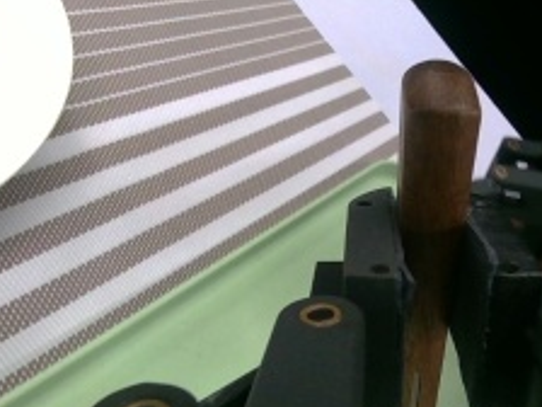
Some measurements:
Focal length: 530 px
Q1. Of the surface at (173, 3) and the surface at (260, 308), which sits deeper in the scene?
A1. surface at (173, 3)

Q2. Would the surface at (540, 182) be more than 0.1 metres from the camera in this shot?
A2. Yep

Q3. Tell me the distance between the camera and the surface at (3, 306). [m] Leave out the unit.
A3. 0.209

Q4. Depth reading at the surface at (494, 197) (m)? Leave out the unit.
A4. 0.188

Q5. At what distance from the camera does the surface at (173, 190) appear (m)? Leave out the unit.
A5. 0.271

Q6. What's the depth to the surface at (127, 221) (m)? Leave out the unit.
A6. 0.251

